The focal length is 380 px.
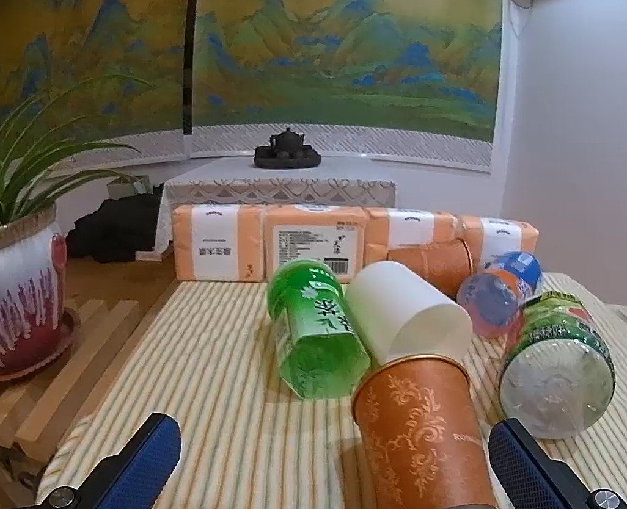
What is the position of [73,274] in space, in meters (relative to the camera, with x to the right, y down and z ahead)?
(-0.911, 0.044, 1.218)

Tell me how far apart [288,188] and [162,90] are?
103.2 centimetres

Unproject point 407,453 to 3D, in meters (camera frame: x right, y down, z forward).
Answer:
(0.042, 0.088, 0.147)

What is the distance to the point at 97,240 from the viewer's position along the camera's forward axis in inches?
52.77

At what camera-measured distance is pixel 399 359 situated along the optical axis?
189 mm

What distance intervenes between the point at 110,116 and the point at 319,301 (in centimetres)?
186.7

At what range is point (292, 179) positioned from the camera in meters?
1.08

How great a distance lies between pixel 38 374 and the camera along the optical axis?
0.939 feet

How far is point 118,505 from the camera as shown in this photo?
0.208 feet

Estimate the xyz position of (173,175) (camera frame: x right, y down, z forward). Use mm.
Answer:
(-687, -404, 1745)

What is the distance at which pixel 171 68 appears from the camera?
5.113 feet

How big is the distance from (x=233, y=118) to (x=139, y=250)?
775mm

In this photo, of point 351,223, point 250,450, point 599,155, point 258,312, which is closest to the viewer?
point 250,450

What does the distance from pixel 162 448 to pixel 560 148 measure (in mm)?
1624

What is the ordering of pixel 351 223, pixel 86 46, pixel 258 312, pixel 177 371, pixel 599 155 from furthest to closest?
pixel 86 46
pixel 599 155
pixel 351 223
pixel 258 312
pixel 177 371

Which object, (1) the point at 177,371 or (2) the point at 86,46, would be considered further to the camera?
(2) the point at 86,46

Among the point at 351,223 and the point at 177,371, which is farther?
the point at 351,223

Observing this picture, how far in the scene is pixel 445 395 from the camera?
0.17 meters

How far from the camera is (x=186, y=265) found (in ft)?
1.41

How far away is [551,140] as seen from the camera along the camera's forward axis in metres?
1.30

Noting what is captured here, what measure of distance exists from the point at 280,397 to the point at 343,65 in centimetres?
165.6

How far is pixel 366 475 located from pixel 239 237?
29.6cm

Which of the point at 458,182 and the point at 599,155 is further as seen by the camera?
the point at 458,182
